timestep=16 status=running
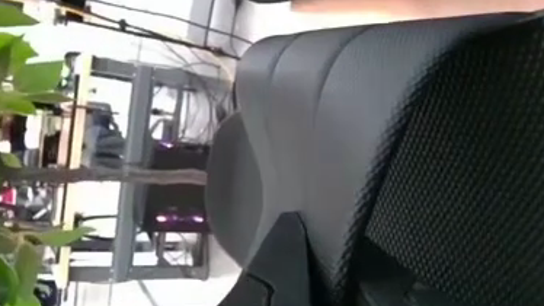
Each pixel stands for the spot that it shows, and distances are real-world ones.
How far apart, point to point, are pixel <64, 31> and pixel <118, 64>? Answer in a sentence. That's roughly 0.4m.
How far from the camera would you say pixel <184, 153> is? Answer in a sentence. It's 2.4m away.
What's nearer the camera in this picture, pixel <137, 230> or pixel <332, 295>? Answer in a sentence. That's pixel <332, 295>.
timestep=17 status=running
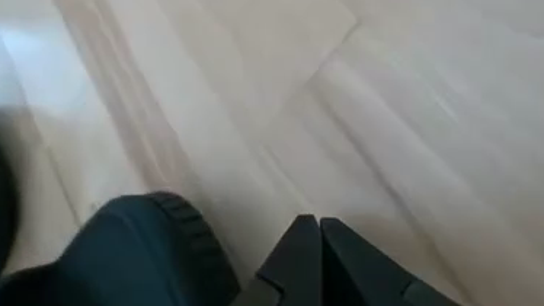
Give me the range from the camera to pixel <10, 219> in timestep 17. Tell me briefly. 0.2m from the camera.
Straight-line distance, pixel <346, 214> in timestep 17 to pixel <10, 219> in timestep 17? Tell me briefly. Around 0.2m, point to point.
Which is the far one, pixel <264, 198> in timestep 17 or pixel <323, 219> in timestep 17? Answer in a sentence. Pixel <264, 198> in timestep 17 is more distant.
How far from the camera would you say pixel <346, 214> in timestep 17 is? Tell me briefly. Around 0.1m.
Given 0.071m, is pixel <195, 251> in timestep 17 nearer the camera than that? No
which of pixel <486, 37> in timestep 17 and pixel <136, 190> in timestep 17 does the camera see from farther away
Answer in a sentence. Pixel <136, 190> in timestep 17 is further away.
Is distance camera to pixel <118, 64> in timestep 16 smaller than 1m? No
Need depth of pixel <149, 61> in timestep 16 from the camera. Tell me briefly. Roughly 2.6m from the viewpoint.
